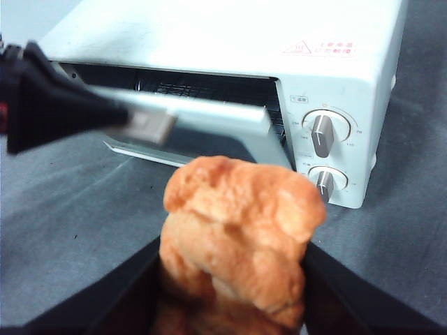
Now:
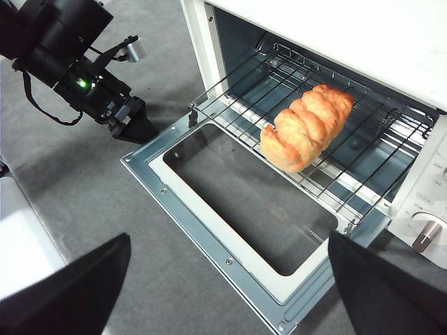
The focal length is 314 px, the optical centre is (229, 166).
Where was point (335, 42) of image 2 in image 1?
[175, 55]
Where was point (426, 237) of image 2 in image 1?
[322, 187]
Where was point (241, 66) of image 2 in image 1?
hidden
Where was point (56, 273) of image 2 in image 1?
on the gripper
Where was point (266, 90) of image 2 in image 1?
hidden
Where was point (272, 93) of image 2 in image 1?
hidden
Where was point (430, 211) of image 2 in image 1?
[316, 164]
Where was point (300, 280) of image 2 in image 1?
hidden
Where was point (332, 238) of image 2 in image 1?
on the gripper
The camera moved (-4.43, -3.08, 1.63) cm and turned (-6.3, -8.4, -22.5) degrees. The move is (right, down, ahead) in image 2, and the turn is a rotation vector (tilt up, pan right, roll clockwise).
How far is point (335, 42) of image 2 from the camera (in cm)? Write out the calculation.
In image 1: (175, 55)
Lens distortion: small
Without the rotation = (175, 55) rotated by (6.3, 8.4, 22.5) degrees = (274, 12)
Disparity in x = 274 - 335 = -61 px
Pixels from centre = 274 - 229 = 45 px
Depth = (focal length * move right - pixels from centre * move ahead) / disparity = (314 * (-4.43) - 45 * 1.63) / (-61) = (-1391.02 - 73.35) / (-61) = -1464.37 / (-61) = 24.0 cm
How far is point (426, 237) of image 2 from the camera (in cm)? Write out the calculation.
In image 1: (322, 187)
Lens distortion: small
Without the rotation = (322, 187) rotated by (6.3, 8.4, 22.5) degrees = (363, 198)
Disparity in x = 363 - 426 = -63 px
Pixels from centre = 363 - 229 = 134 px
Depth = (focal length * move right - pixels from centre * move ahead) / disparity = (314 * (-4.43) - 134 * 1.63) / (-63) = (-1391.02 - 218.42) / (-63) = -1609.44 / (-63) = 25.5 cm
